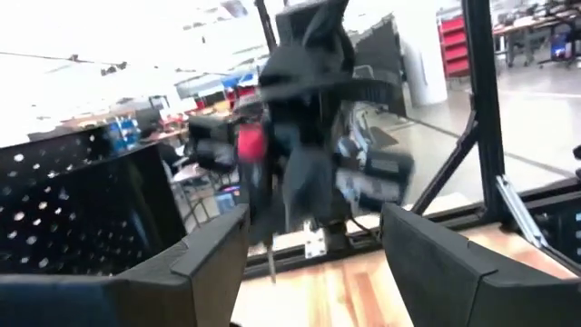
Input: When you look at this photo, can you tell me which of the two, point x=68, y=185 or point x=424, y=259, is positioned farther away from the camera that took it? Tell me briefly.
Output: Probably point x=68, y=185.
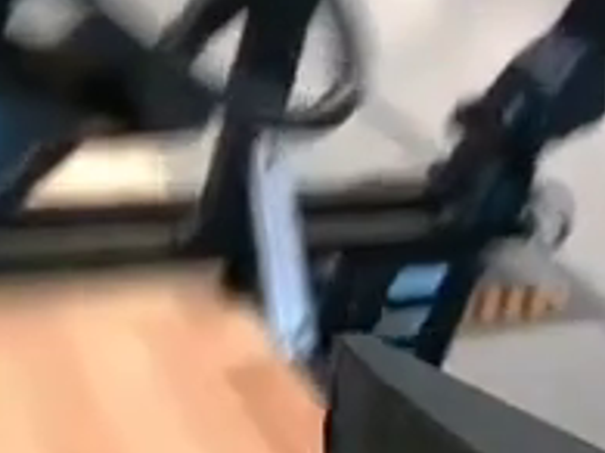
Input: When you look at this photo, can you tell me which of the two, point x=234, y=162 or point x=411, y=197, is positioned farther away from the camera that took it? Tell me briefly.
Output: Probably point x=411, y=197.
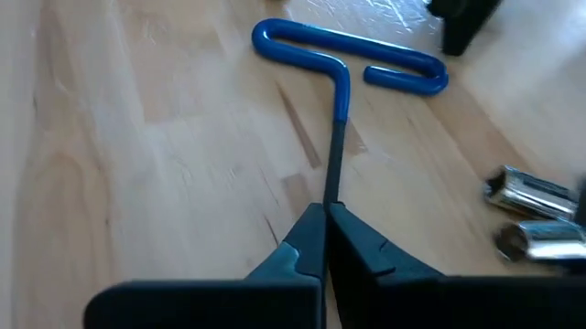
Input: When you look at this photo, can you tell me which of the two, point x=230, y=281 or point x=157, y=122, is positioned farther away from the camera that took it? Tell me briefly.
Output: Probably point x=157, y=122.
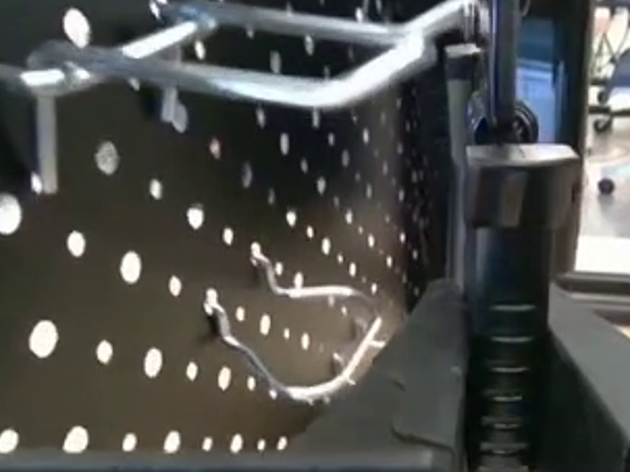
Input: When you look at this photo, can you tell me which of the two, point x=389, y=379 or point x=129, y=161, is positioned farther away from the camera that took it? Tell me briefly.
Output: Probably point x=129, y=161.
